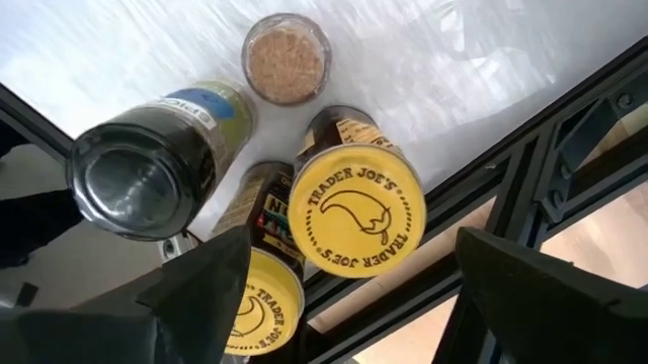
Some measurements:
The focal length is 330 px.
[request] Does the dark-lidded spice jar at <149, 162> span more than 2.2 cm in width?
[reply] Yes.
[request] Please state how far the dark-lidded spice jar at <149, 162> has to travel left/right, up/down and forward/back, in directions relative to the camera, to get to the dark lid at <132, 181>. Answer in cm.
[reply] 0.7 cm to the left, then 0.6 cm down, then 0.2 cm forward.
